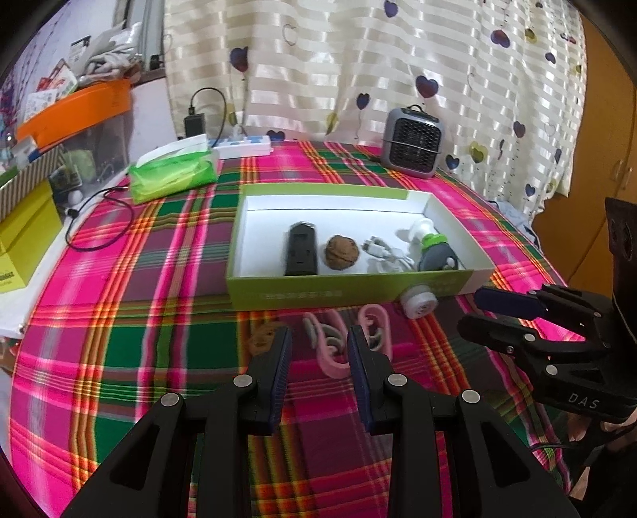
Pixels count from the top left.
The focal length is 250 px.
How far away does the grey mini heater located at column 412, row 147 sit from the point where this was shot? 40.0 cm.
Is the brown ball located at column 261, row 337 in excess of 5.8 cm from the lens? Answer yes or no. Yes.
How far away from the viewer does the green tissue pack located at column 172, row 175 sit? 28.4 cm.
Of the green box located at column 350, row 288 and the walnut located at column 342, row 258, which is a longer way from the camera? The walnut.
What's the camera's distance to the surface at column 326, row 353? 14.2 cm.
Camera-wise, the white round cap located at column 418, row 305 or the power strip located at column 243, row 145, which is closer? The white round cap.
